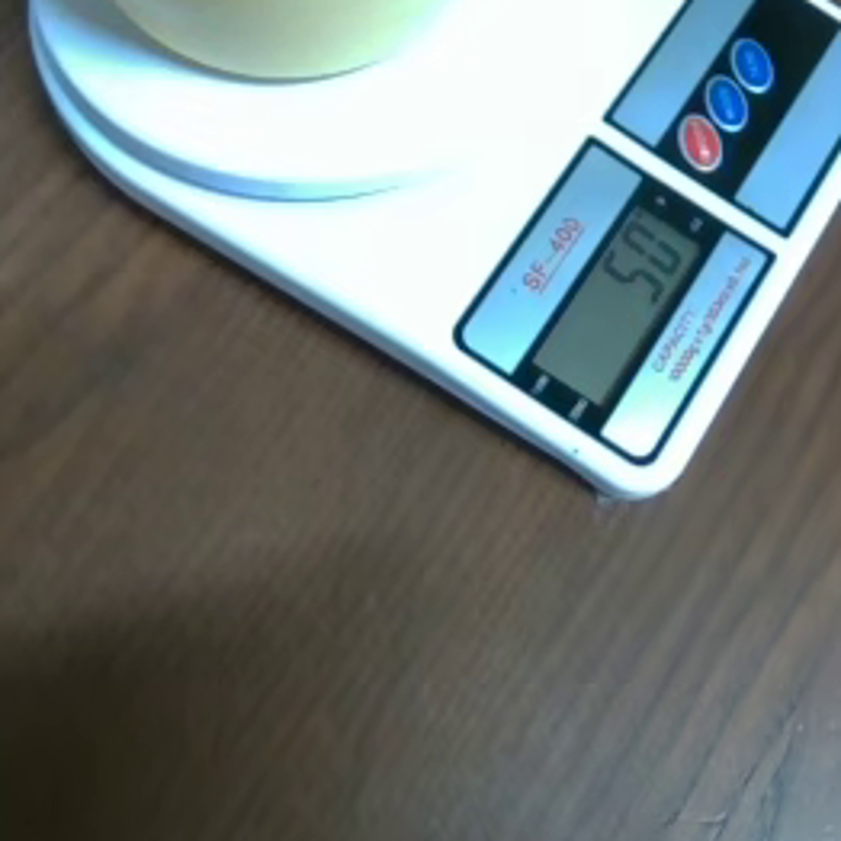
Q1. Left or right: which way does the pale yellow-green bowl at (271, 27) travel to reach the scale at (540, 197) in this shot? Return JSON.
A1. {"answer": "right"}

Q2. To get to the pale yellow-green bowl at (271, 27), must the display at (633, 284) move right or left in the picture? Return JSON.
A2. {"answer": "left"}

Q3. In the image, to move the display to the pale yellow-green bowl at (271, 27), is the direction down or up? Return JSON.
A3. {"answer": "up"}

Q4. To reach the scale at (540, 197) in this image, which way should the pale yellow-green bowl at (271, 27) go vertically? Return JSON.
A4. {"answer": "down"}

